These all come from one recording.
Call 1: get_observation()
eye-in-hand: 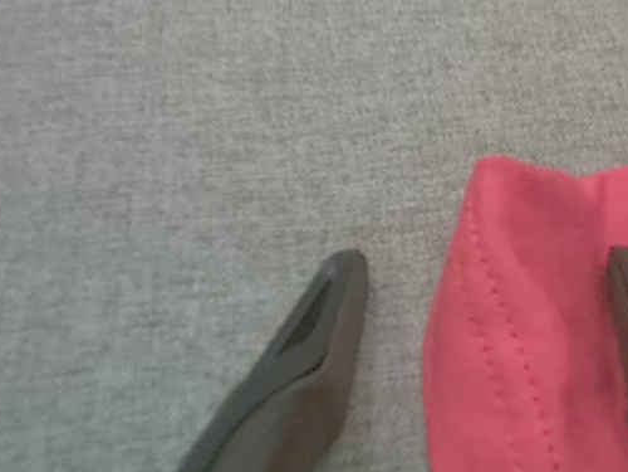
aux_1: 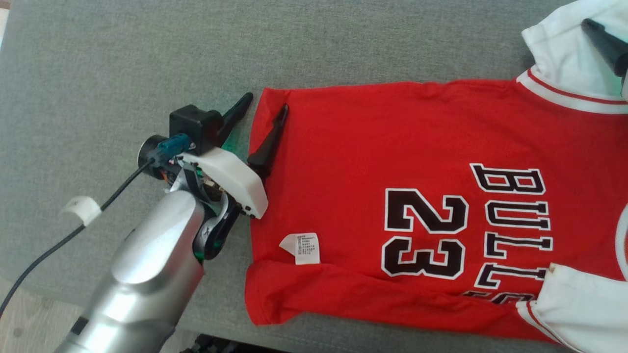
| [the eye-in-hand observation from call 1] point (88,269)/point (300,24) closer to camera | point (88,269) |
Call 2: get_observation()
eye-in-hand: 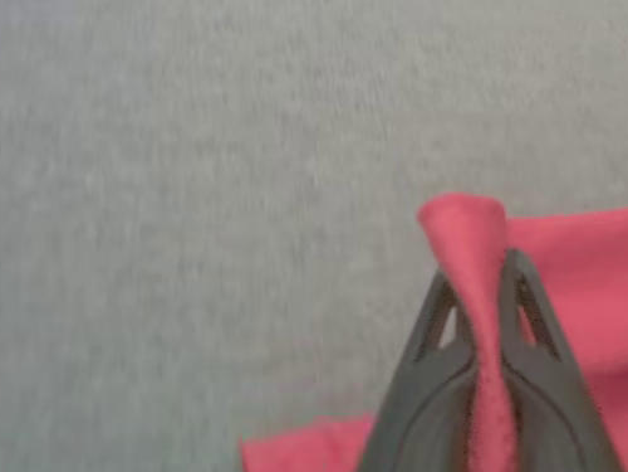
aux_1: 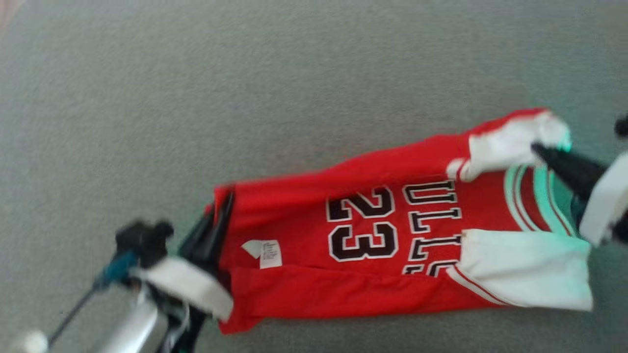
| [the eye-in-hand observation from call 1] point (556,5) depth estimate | 12.6 cm |
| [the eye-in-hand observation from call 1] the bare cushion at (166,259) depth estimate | 10.7 cm |
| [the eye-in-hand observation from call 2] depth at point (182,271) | 16.7 cm |
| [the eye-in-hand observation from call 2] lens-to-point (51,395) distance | 14.7 cm |
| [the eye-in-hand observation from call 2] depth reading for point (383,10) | 25.0 cm |
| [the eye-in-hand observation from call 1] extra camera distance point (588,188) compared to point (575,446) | 2.2 cm |
